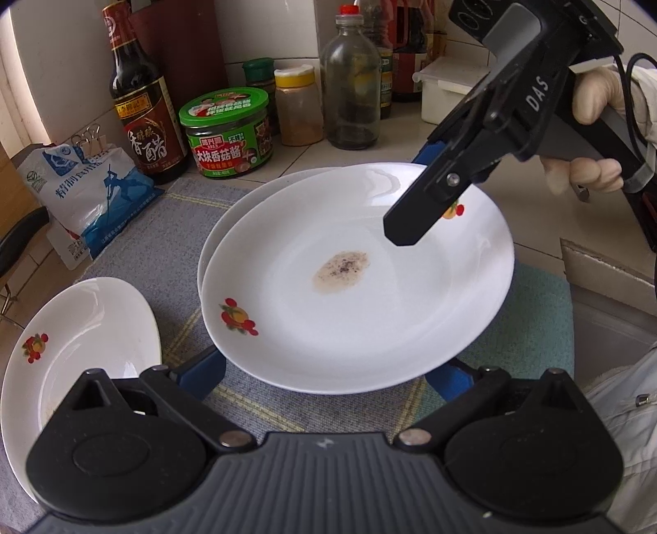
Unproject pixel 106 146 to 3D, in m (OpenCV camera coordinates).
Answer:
(-0.253, -0.149, 0.266)

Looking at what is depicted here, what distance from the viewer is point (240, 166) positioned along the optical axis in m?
0.309

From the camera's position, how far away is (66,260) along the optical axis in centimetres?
25.3

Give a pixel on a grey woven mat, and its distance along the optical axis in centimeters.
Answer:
[164,229], 27.0 centimeters

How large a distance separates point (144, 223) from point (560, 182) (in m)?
0.361

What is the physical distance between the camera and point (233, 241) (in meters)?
0.182

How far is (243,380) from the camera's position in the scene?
17.2cm

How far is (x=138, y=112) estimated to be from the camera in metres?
0.254

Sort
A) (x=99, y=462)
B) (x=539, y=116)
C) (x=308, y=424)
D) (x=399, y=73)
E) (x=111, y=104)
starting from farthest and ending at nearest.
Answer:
(x=399, y=73) > (x=111, y=104) > (x=308, y=424) > (x=539, y=116) > (x=99, y=462)

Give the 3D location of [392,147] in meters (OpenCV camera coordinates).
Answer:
(0.081, -0.153, 0.341)

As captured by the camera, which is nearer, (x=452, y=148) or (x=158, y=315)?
(x=452, y=148)

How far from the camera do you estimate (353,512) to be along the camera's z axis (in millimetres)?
40

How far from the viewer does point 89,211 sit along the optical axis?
0.791 feet

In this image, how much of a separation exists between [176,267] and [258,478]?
0.225 meters

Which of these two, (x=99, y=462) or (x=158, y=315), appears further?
(x=158, y=315)

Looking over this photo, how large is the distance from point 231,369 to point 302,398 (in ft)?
0.159

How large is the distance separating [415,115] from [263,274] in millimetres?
374

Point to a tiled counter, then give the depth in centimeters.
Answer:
(534, 229), 24.1 centimeters

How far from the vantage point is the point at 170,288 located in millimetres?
223
